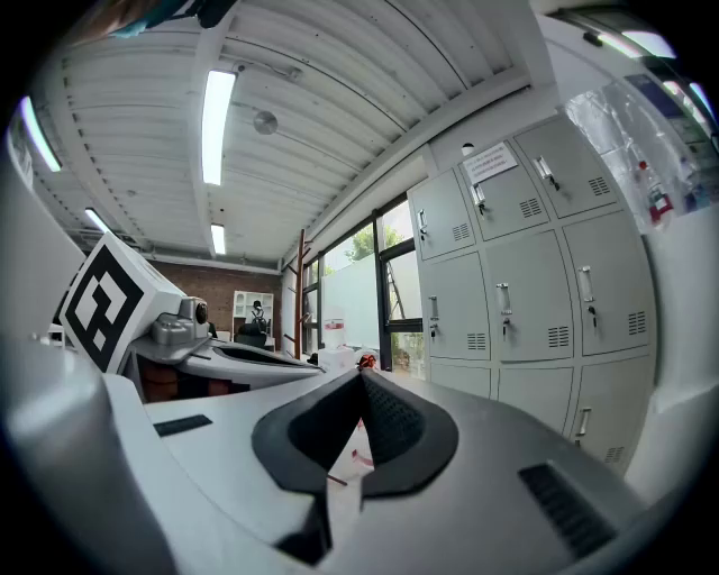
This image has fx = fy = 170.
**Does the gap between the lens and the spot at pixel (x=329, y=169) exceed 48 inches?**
Yes

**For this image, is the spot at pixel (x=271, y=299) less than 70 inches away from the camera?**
No

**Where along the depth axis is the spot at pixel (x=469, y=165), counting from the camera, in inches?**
~23.9 inches

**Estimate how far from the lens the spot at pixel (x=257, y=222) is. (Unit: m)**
~2.650 metres

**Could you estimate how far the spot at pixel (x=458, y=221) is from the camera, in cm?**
~65.6 centimetres

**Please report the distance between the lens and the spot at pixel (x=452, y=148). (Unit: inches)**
~43.5 inches

